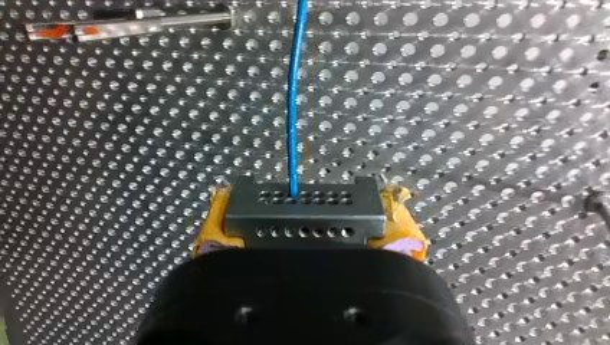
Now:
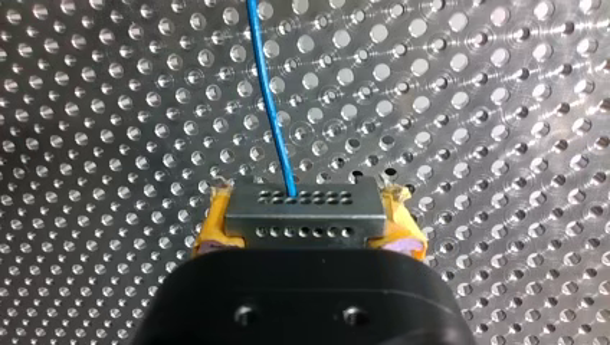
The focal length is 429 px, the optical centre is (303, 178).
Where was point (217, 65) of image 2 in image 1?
[187, 160]
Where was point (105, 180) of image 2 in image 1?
[113, 208]
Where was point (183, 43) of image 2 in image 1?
[168, 143]
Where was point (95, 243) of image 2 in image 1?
[102, 243]
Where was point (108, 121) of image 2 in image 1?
[118, 175]
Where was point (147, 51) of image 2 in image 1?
[146, 142]
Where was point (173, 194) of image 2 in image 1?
[153, 226]
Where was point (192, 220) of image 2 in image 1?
[163, 244]
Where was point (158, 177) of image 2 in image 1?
[145, 214]
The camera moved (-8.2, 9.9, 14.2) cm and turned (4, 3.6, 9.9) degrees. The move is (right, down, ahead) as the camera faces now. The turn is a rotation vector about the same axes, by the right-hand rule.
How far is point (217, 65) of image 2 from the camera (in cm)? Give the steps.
Match in image 1: (187, 160)
Lens distortion: small
Corrected for the turn = (187, 160) rotated by (-4, -3.6, -9.9) degrees = (159, 213)
Disparity in y = 213 − 65 = 148 px
Pixels from centre = 213 − 178 = 35 px
Depth = (focal length × move down − pixels from centre × move ahead) / disparity = (429 × 9.9 − 35 × 14.2) / 148 = (4247.1 − 497) / 148 = 3750.1 / 148 = 25.3 cm
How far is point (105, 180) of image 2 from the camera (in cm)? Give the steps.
Match in image 1: (113, 208)
Lens distortion: small
Corrected for the turn = (113, 208) rotated by (-4, -3.6, -9.9) degrees = (89, 276)
Disparity in y = 276 − 180 = 96 px
Pixels from centre = 276 − 178 = 98 px
Depth = (focal length × move down − pixels from centre × move ahead) / disparity = (429 × 9.9 − 98 × 14.2) / 96 = (4247.1 − 1391.6) / 96 = 2855.5 / 96 = 29.7 cm
